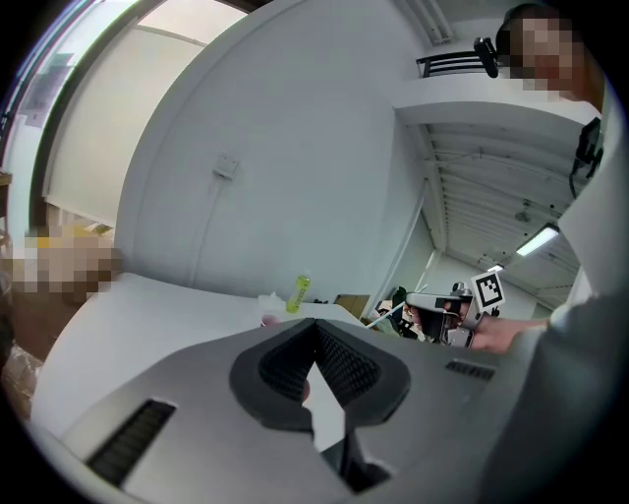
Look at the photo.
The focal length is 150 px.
Of the spot at pixel (408, 300) and the spot at pixel (390, 283), which lies nearer to the camera? Answer: The spot at pixel (408, 300) sits closer.
Of the spot at pixel (311, 223) and the spot at pixel (213, 214), which lies nearer to the camera? Answer: The spot at pixel (213, 214) sits closer.
Of the spot at pixel (280, 339) and the spot at pixel (278, 232), which lies nearer to the camera? Answer: The spot at pixel (280, 339) sits closer.
Camera-to-spot at pixel (195, 197) range in millimeters? Answer: 445 mm from the camera.
